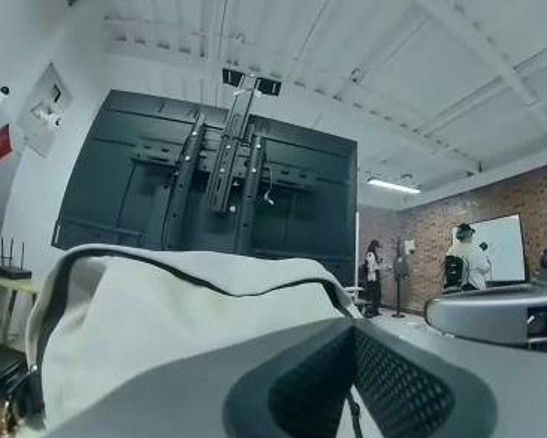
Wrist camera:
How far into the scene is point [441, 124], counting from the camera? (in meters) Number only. 2.30
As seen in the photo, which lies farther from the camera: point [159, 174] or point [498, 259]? point [498, 259]
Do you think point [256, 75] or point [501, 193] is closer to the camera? point [256, 75]
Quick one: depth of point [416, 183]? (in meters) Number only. 3.86
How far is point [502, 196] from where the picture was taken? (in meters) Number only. 2.43
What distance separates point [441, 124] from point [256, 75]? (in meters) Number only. 2.79
